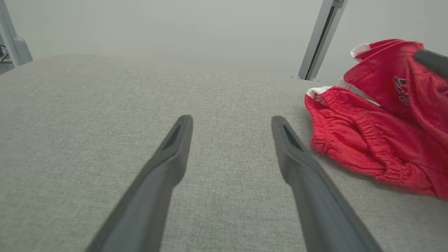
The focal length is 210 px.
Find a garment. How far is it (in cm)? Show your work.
Position in the image: (362, 143)
Endpoints: (395, 186), (439, 55)
Size in pixels = √((439 − 395)² + (186 − 55)²) = 138 px
Physical size ≈ 12.8 cm
Depth = focal length × physical size / size in pixels = 210 × 12.8 / 138 = 19.5 cm
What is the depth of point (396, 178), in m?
0.189
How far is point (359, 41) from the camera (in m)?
0.642
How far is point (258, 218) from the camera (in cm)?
16.5
